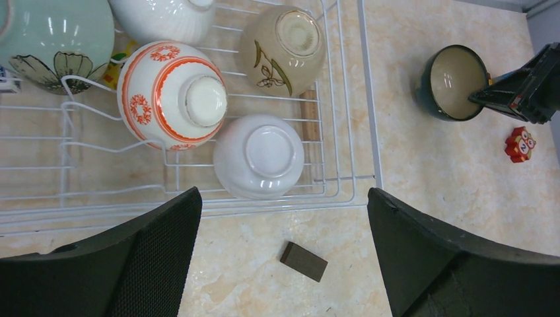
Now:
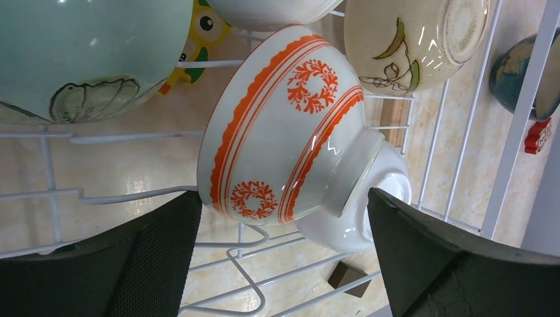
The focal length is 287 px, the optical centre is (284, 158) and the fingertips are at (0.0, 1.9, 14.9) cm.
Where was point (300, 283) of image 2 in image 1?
[249, 255]
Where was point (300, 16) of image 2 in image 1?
[169, 35]
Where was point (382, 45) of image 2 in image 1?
[254, 57]
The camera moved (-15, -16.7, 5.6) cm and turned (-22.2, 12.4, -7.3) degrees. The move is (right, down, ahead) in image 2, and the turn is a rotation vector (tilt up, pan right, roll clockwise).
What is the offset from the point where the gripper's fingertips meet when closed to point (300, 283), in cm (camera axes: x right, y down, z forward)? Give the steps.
Match in image 1: (249, 255)
Lens distortion: small
With the camera's turn undone = (249, 255) rotated by (22.2, -12.4, 7.3) degrees = (181, 133)
Disparity in y = 133 − 283 = -150 px
Pixels from centre = 133 − 158 = -25 px
Depth = (focal length × move down − pixels from centre × move ahead) / disparity = (287 × (-16.7) − (-25) × 5.6) / (-150) = (-4792.9 − (-140)) / (-150) = -4652.9 / (-150) = 31.0 cm
Right of the camera = (x − centre x) × depth / focal length = (300 − 284) × 31.0 / 287 = 1.7 cm
Down from the camera = (y − centre y) × depth / focal length = (283 − 158) × 31.0 / 287 = 13.5 cm
Offset = (right, down, depth) − fingertips = (1.7, 13.5, 31.0) − (0.0, 1.9, 14.9) = (1.7, 11.6, 16.1) cm
If I closed now, would that point be between the fingertips? no
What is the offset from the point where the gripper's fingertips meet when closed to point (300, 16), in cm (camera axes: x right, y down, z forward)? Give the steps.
Match in image 1: (169, 35)
Lens distortion: small
With the camera's turn undone = (169, 35) rotated by (22.2, -12.4, 7.3) degrees = (64, -198)
Disparity in x = 64 − 300 = -236 px
Pixels from centre = 64 − 284 = -220 px
Depth = (focal length × move right − pixels from centre × move ahead) / disparity = (287 × (-15) − (-220) × 5.6) / (-236) = (-4305 − (-1232)) / (-236) = -3073 / (-236) = 13.0 cm
Right of the camera = (x − centre x) × depth / focal length = (300 − 284) × 13.0 / 287 = 0.7 cm
Down from the camera = (y − centre y) × depth / focal length = (16 − 158) × 13.0 / 287 = -6.4 cm
Offset = (right, down, depth) − fingertips = (0.7, -6.4, 13.0) − (0.0, 1.9, 14.9) = (0.7, -8.3, -1.9) cm
If I closed now, would that point be between the fingertips? no
